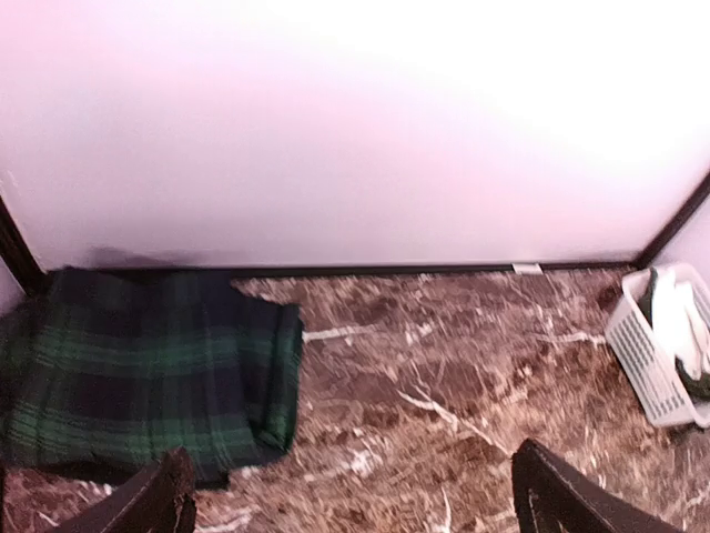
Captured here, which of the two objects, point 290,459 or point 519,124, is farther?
point 519,124

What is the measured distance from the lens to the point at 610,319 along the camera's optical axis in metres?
0.511

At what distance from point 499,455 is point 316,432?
0.711ft

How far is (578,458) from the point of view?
1.285ft

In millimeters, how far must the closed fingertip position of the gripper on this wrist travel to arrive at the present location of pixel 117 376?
290

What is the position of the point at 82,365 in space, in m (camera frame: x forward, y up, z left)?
(0.287, -0.090, 0.243)

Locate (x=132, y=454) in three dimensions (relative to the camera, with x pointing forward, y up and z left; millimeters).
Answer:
(259, -157, 179)

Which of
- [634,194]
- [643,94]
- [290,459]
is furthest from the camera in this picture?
[634,194]

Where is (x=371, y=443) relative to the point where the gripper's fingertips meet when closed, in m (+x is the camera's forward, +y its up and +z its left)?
(0.283, -0.132, -0.025)

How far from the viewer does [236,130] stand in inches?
13.93

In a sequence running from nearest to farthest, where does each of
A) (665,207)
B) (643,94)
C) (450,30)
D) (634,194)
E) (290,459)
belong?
(450,30) → (290,459) → (643,94) → (634,194) → (665,207)

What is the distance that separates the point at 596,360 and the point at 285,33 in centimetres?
60.8

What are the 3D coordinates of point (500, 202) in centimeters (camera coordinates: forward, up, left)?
(50.5, 9.3, -22.1)

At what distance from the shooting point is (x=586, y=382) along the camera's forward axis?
471mm

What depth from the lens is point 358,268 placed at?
53.1 cm

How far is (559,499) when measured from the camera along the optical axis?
66mm

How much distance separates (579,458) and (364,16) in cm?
56.5

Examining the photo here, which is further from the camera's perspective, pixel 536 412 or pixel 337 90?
pixel 536 412

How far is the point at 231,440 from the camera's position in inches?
11.03

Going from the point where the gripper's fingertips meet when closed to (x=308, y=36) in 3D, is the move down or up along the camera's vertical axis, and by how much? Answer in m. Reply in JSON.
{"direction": "up", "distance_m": 0.259}

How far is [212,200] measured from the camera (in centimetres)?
41.5

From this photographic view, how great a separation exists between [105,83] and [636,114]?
661 millimetres

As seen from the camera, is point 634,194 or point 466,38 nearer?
point 466,38

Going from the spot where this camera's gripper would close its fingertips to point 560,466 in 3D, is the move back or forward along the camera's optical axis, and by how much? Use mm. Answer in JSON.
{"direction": "back", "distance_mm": 21}

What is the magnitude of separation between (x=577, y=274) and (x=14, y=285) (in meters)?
0.925

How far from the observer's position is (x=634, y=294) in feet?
1.606

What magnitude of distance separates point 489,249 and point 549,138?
0.695 ft
